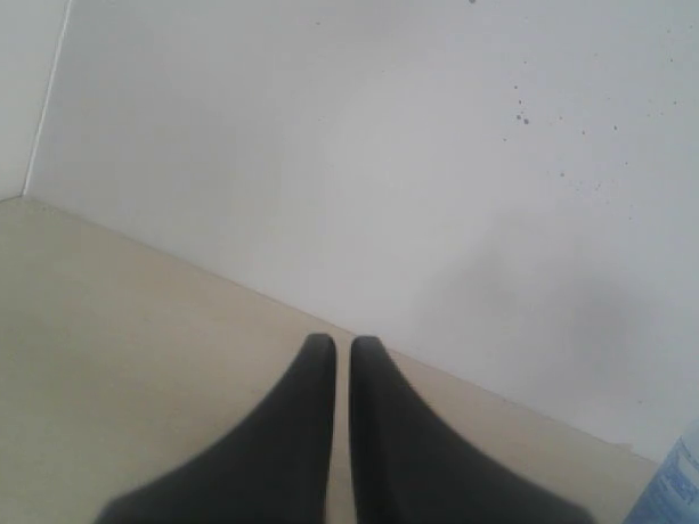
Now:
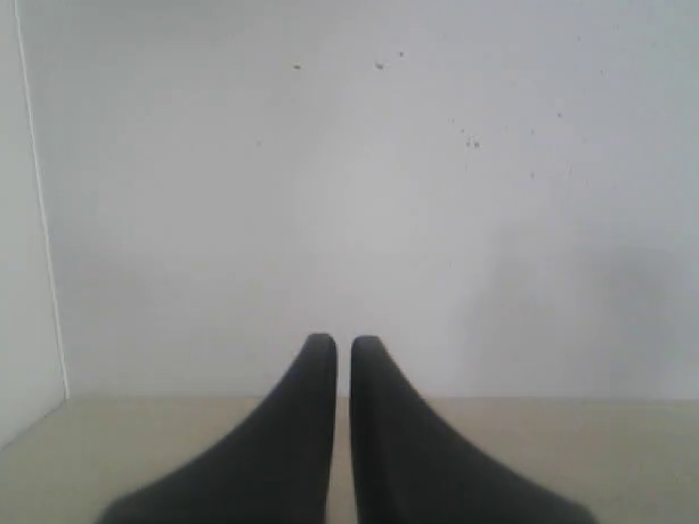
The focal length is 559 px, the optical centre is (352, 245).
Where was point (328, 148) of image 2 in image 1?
[384, 62]
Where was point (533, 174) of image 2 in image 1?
[562, 174]
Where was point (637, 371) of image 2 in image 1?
[565, 389]
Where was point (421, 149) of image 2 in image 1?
[471, 103]
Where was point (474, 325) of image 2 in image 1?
[442, 289]
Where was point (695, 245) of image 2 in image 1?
[671, 301]
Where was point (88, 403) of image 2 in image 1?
[43, 208]
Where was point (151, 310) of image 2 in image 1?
[141, 144]
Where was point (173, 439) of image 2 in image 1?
[118, 275]
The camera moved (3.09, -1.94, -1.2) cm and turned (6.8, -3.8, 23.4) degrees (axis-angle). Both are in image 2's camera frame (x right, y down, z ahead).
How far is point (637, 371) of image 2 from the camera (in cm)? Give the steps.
Match in image 1: (565, 389)
Lens distortion: small
Without the rotation = (565, 389) rotated by (-6.8, 3.8, -23.4) degrees = (671, 354)
Shift in x = 671 - 637 = 34 px
Pixels from centre = 671 - 352 = 319 px
Depth = (focal length * move right - pixels from centre * move ahead) / shift = (559 * 3.09 - 319 * (-1.2)) / 34 = (1727.31 - (-382.8)) / 34 = 2110.11 / 34 = 62.1 cm
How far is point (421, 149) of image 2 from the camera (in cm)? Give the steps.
Match in image 1: (471, 103)
Lens distortion: small
Without the rotation = (471, 103) rotated by (-6.8, 3.8, -23.4) degrees = (453, 127)
Shift in x = 453 - 421 = 32 px
Pixels from centre = 453 - 352 = 101 px
Depth = (focal length * move right - pixels from centre * move ahead) / shift = (559 * 3.09 - 101 * (-1.2)) / 32 = (1727.31 - (-121.2)) / 32 = 1848.51 / 32 = 57.8 cm
